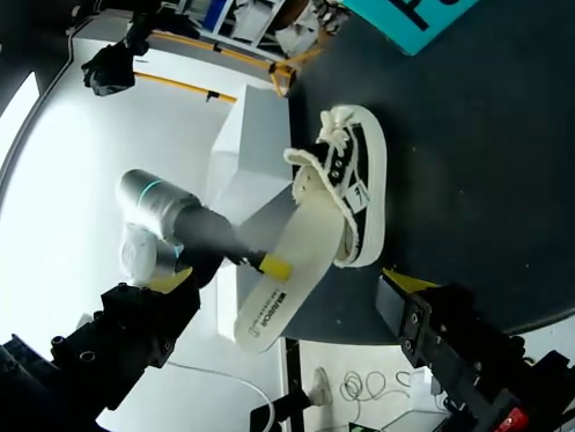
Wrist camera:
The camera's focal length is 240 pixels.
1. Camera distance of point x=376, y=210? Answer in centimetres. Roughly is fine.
32 cm.
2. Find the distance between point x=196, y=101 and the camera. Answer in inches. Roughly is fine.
77 in.
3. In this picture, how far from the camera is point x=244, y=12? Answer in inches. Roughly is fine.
62 in.
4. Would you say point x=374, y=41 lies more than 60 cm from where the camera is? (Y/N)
N.
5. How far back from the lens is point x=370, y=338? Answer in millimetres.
313 mm.
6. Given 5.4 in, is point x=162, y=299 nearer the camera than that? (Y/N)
Y.
